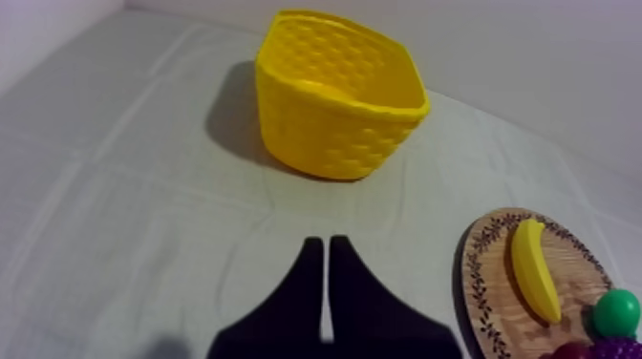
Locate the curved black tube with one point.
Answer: I don't see a curved black tube.
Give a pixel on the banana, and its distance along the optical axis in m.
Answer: x=535, y=273, 0.36 meters
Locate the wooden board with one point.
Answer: x=486, y=259
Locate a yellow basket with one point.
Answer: x=334, y=115
